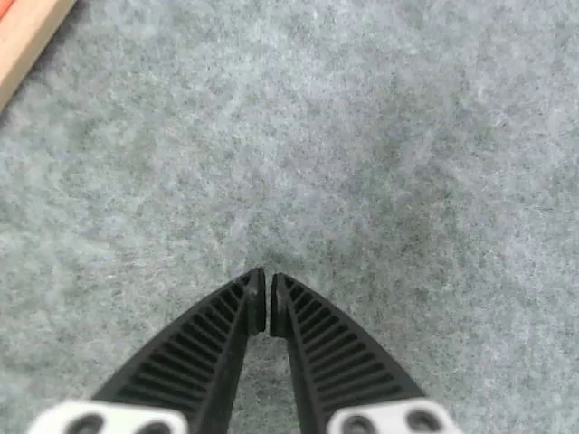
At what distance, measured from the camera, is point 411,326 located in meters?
0.149

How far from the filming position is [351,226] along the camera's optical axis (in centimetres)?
14.8

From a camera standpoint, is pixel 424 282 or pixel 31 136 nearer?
pixel 31 136

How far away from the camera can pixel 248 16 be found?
0.148 metres

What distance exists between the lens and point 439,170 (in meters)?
0.159

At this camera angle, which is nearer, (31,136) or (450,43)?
(31,136)

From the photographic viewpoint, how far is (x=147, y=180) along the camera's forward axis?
133mm

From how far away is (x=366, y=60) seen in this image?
158 mm

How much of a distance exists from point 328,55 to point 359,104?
0.071ft

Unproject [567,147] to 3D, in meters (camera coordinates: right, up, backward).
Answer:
(0.120, 0.027, -0.174)

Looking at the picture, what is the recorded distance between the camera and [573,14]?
18.2cm

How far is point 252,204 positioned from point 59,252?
6.1cm

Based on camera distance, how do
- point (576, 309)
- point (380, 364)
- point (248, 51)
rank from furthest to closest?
point (576, 309) > point (248, 51) > point (380, 364)

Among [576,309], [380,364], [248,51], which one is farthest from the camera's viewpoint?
[576,309]

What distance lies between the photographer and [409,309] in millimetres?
150

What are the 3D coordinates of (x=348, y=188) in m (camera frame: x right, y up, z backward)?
(0.023, 0.008, -0.150)

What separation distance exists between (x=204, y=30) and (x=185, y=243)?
0.244ft

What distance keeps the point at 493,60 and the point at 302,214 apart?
10.5 centimetres

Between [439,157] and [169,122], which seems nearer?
[169,122]

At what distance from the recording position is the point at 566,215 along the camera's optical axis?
0.171 meters

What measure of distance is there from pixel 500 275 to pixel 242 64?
0.126m

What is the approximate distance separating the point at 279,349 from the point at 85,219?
74 millimetres

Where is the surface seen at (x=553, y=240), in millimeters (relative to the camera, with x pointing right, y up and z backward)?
(109, -12, -168)
